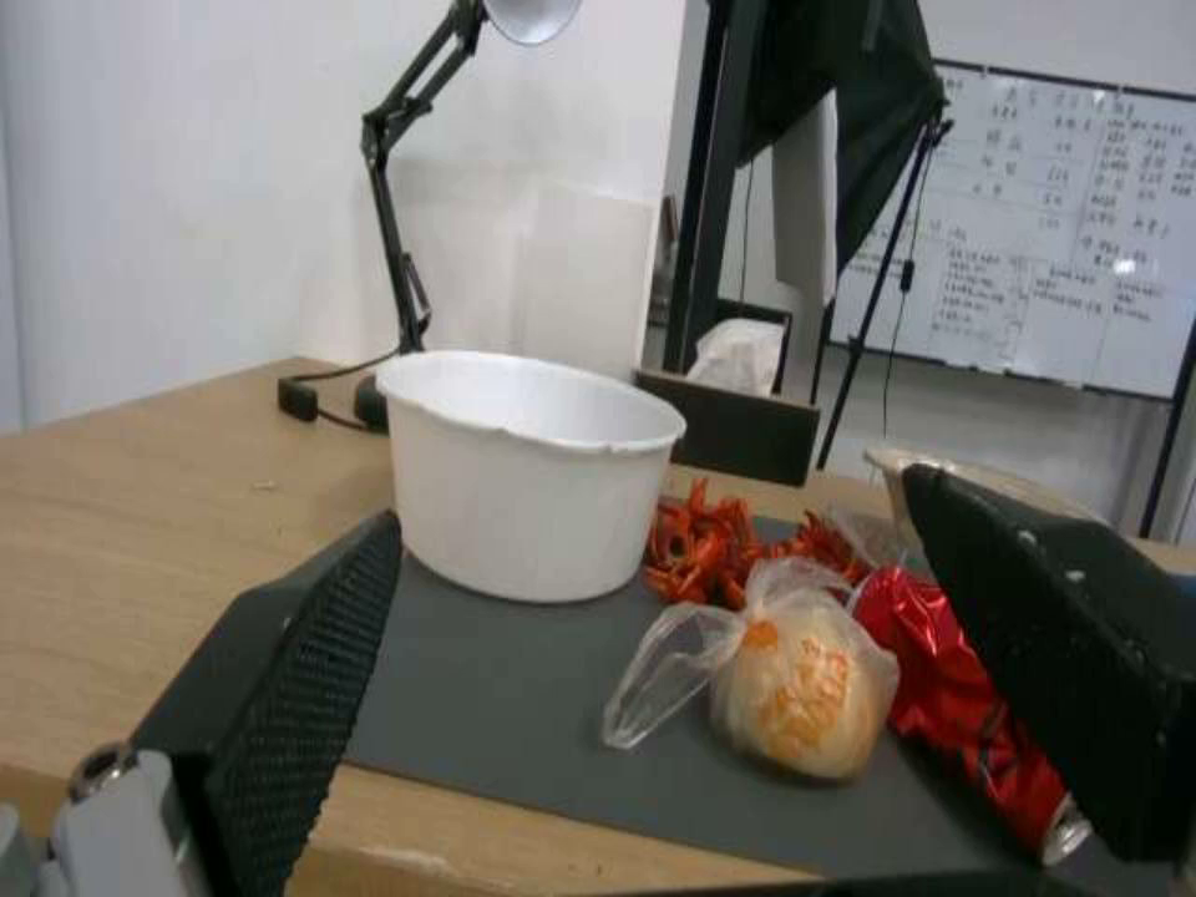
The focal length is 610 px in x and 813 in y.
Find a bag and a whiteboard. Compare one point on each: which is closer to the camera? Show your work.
Bag: pixel (804, 680), depth ≈ 27.8 cm
Whiteboard: pixel (1057, 226), depth ≈ 238.9 cm
Comparison: 27.8 < 238.9
Closer: bag
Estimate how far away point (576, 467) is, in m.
0.354
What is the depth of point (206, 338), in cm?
86.5
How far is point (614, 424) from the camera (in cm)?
52.2
